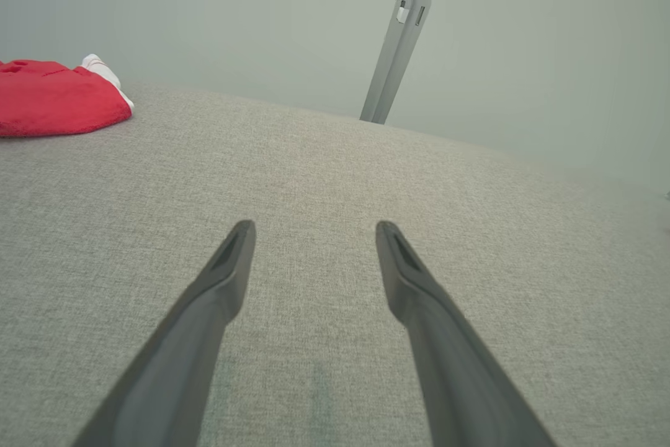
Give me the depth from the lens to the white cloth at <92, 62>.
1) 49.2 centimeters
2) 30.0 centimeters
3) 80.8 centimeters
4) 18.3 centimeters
2) 30.0 centimeters

